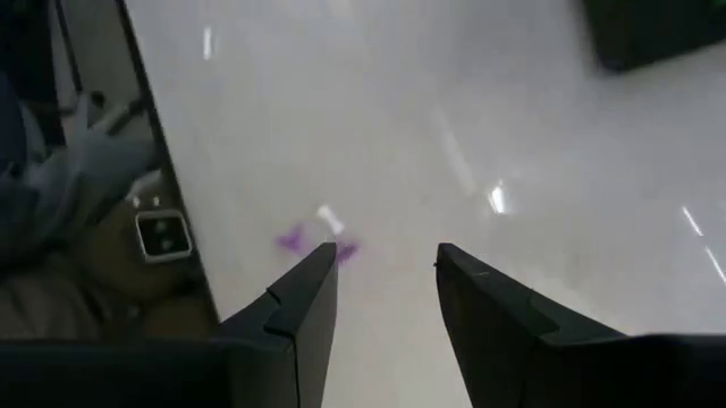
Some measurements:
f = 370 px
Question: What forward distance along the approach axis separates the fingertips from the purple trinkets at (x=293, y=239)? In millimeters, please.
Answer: 167 mm or so.

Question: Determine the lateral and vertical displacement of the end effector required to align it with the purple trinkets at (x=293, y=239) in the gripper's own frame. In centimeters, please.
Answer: It's 6.4 cm to the left and 7.5 cm down in the gripper's frame.

